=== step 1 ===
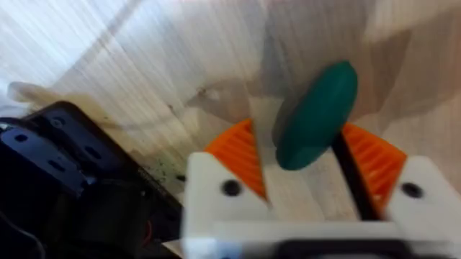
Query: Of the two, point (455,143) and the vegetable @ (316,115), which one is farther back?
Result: point (455,143)
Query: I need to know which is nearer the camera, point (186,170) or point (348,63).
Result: point (348,63)
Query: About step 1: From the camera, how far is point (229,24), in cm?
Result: roughly 16.2 cm
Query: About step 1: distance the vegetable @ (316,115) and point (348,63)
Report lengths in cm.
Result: roughly 4.0 cm
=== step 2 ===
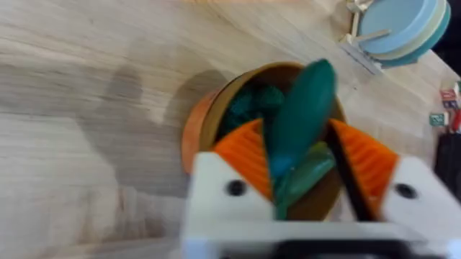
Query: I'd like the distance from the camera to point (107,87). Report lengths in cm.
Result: roughly 22.7 cm
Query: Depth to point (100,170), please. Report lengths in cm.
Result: roughly 22.0 cm
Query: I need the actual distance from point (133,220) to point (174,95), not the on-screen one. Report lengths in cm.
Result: roughly 12.4 cm
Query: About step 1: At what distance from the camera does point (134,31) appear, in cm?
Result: roughly 16.6 cm
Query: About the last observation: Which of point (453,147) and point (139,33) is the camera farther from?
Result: point (453,147)
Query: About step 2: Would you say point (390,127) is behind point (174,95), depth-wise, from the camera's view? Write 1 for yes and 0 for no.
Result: 1
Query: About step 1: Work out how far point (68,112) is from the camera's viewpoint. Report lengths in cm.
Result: roughly 18.8 cm
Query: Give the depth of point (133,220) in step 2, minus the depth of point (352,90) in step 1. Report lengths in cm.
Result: 5.0 cm
